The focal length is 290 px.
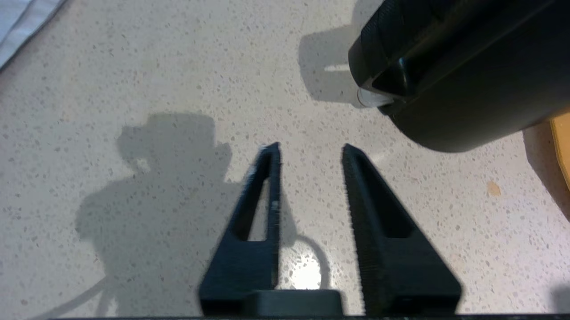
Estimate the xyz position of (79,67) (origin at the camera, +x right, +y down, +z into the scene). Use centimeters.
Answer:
(-17.6, -7.9, 24.2)

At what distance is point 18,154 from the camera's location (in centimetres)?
22.2

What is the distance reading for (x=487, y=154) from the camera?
27.3 cm

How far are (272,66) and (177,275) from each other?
0.646 ft

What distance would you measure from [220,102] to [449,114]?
186mm

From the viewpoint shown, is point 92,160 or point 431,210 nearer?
point 92,160

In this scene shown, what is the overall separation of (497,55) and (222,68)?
0.670ft

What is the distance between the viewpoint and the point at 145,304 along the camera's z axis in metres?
0.211

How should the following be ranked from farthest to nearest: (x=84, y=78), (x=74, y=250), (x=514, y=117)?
(x=84, y=78) → (x=74, y=250) → (x=514, y=117)

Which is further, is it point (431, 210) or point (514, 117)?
point (431, 210)

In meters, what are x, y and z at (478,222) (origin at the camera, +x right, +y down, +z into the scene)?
(0.179, 0.058, 0.257)

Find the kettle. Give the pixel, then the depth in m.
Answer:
(459, 89), 0.191 m

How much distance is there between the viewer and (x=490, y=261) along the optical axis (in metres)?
0.251

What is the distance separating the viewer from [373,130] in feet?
0.866

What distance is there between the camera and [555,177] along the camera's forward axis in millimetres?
276

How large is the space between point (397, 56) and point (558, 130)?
21.4 cm

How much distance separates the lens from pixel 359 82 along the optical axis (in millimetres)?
188

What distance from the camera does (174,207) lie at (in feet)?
0.749
